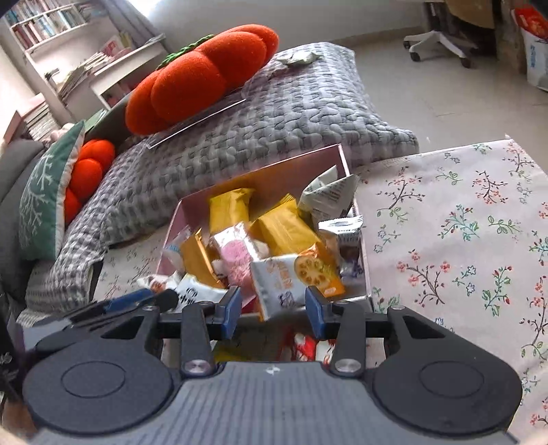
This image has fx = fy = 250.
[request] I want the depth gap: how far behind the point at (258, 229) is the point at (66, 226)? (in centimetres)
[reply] 26.1 cm
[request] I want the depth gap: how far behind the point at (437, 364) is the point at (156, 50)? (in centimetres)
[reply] 137.5 cm
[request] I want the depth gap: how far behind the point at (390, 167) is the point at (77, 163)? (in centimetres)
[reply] 25.7 cm
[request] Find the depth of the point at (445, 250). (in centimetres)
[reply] 20.6 cm
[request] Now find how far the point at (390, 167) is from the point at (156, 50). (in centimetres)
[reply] 201.1 cm
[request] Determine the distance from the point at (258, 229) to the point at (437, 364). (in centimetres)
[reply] 22.2 cm
